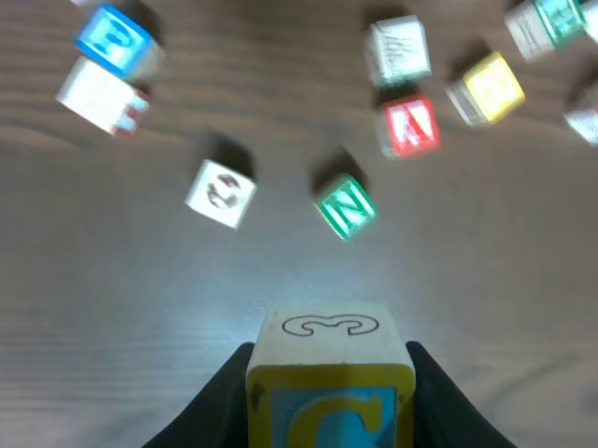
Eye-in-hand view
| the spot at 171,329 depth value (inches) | 11.3 |
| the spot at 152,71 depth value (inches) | 10.3 |
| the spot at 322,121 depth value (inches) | 10.8 |
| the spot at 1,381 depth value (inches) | 11.2 |
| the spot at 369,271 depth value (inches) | 11.4 |
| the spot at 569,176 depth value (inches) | 11.4 |
